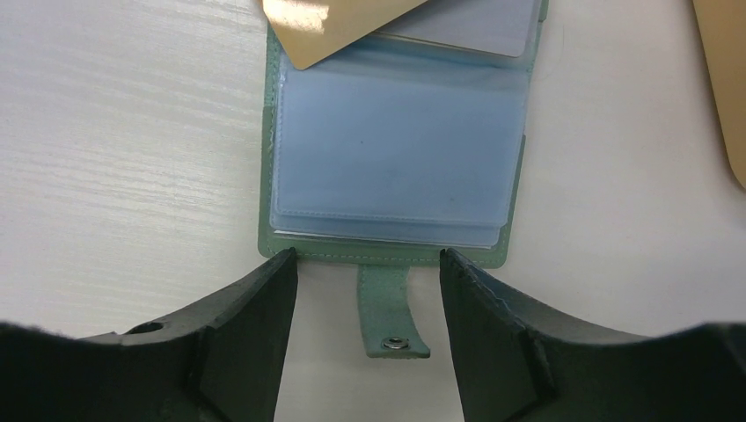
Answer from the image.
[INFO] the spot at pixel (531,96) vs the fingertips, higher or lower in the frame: Higher.
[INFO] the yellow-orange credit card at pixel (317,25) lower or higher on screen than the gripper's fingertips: Higher.
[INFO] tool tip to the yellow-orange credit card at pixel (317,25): 3.3 inches.
